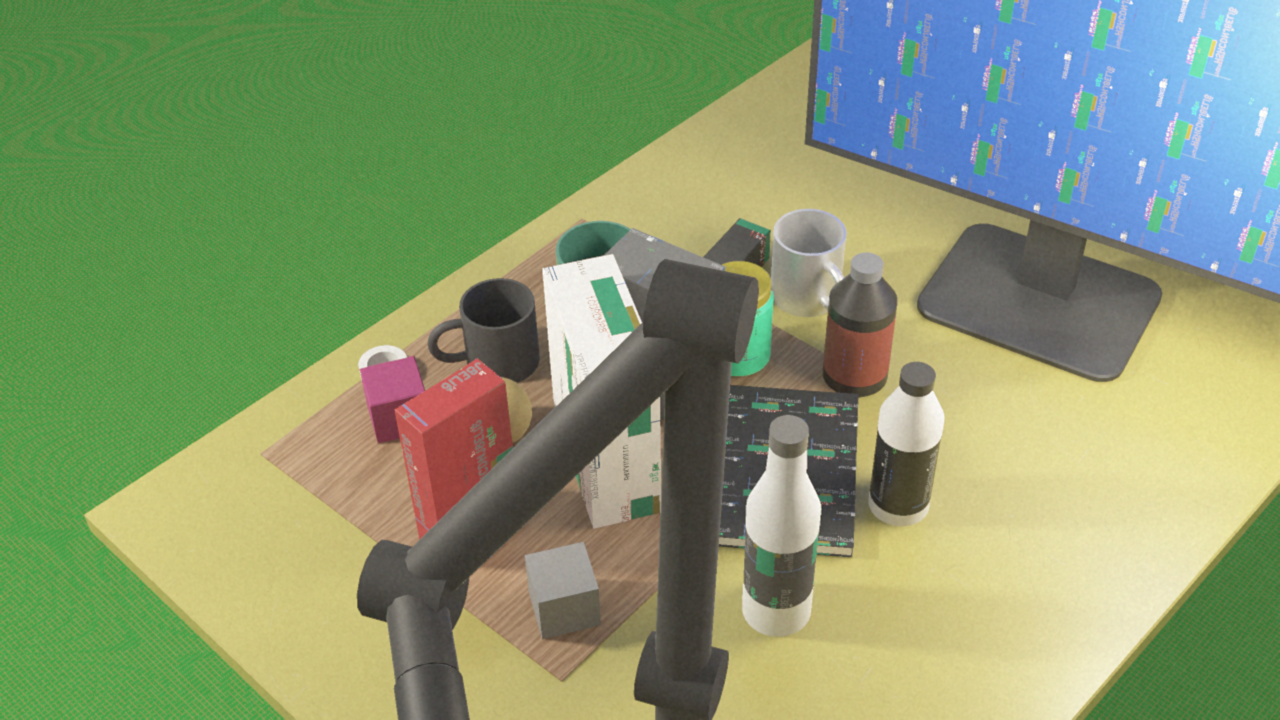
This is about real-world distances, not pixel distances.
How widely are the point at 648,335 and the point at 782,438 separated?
0.969 ft

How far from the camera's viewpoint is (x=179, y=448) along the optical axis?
275.2 centimetres

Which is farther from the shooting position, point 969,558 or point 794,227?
point 794,227

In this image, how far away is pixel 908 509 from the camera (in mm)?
1411

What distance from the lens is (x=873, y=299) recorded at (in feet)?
4.81

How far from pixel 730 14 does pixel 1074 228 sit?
2.27 m

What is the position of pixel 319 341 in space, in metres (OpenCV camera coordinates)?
(-0.603, -0.035, 2.938)

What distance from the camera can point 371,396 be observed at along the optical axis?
148.0 centimetres

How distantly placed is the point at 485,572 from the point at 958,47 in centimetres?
66.4

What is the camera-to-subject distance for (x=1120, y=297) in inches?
63.95

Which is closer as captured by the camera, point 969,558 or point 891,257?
point 969,558

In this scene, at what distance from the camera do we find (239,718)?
7.738 ft

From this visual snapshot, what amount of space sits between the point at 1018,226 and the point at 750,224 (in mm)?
305

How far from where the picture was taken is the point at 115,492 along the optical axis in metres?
2.68

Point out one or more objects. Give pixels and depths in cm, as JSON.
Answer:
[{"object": "bottle", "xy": [781, 536], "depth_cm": 124.8}, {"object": "monitor", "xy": [1066, 152], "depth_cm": 149.6}]

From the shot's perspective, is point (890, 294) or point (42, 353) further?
point (42, 353)

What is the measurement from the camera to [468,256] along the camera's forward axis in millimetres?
3102

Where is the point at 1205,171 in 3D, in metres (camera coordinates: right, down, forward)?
(0.518, -0.173, 1.429)
